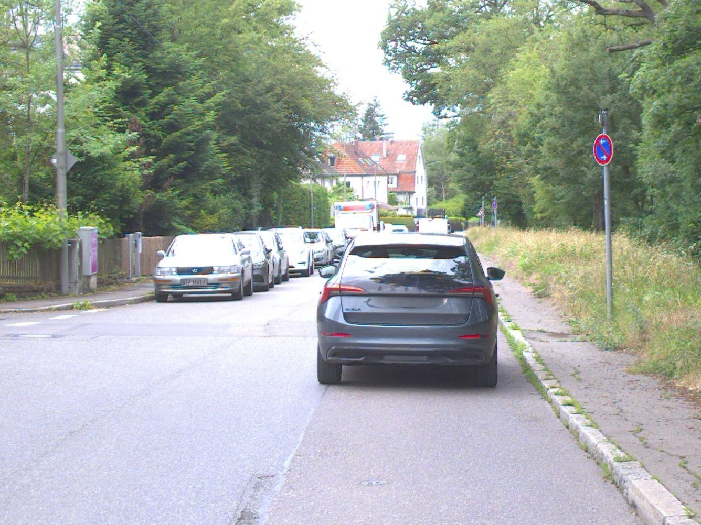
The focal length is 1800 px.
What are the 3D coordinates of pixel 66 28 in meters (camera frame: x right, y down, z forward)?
(-6.18, -5.07, 39.22)

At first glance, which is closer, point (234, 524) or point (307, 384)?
point (234, 524)

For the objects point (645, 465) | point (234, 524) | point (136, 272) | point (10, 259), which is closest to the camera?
point (234, 524)

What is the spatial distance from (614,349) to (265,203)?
4931 cm

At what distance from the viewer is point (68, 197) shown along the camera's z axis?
41.9 metres

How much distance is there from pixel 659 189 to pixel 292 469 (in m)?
51.2

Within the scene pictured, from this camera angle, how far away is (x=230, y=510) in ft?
32.6

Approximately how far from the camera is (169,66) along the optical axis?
52.2m

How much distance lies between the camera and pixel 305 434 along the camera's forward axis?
13255mm

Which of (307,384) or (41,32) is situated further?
(41,32)

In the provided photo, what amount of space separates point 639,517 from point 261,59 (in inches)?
2221

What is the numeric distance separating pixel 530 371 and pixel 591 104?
4454cm

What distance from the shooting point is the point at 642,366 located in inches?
749

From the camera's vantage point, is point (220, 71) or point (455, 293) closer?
point (455, 293)

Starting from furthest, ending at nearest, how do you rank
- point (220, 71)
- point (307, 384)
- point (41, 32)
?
1. point (220, 71)
2. point (41, 32)
3. point (307, 384)

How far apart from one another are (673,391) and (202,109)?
36.1 meters

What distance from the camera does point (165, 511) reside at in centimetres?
973

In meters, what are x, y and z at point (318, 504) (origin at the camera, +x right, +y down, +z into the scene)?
(-0.18, 1.34, 10.05)

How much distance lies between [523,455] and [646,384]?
4937 millimetres

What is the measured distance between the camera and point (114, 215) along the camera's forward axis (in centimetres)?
4200

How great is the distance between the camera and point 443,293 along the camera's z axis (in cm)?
1601

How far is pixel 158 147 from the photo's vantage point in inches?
2006

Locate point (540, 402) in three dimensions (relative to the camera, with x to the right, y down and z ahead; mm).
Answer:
(1698, 1240, 16011)
